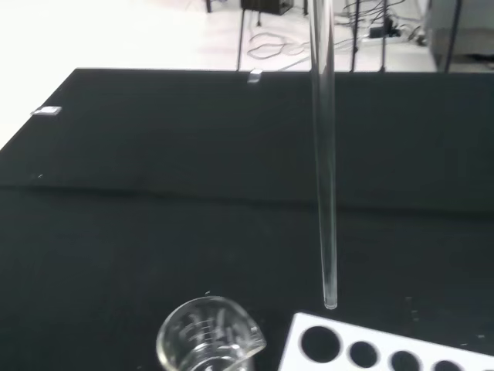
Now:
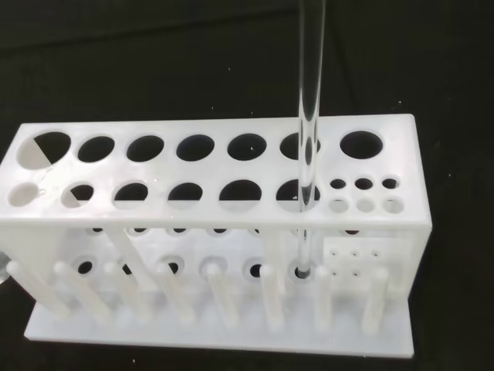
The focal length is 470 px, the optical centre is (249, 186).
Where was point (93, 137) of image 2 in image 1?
[361, 341]
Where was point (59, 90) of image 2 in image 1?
[272, 250]
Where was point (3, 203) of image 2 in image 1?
out of view
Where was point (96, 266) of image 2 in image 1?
out of view
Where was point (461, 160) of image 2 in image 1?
out of view
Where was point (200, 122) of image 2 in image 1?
[454, 350]
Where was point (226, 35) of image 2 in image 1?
[415, 228]
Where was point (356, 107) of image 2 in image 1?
out of view
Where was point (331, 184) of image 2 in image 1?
out of view
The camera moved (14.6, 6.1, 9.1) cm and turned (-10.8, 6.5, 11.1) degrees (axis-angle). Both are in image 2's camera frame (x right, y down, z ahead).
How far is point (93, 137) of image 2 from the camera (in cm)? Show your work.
Match in image 1: (361, 341)
Lens distortion: small
With the camera's turn undone = (361, 341) rotated by (10.8, -6.5, -11.1) degrees = (321, 228)
Shift in x = 321 - 93 = 228 px
Pixels from centre = 321 - 249 = 72 px
Depth = (focal length * move right - pixels from centre * move ahead) / shift = (470 * 14.6 - 72 * 9.1) / 228 = (6862 - 655.2) / 228 = 6206.8 / 228 = 27.2 cm
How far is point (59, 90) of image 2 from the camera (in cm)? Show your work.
Match in image 1: (272, 250)
Lens distortion: small
With the camera's turn undone = (272, 250) rotated by (10.8, -6.5, -11.1) degrees = (222, 161)
Shift in x = 222 - 59 = 163 px
Pixels from centre = 222 - 249 = -27 px
Depth = (focal length * move right - pixels from centre * move ahead) / shift = (470 * 14.6 - (-27) * 9.1) / 163 = (6862 - (-245.7)) / 163 = 7107.7 / 163 = 43.6 cm
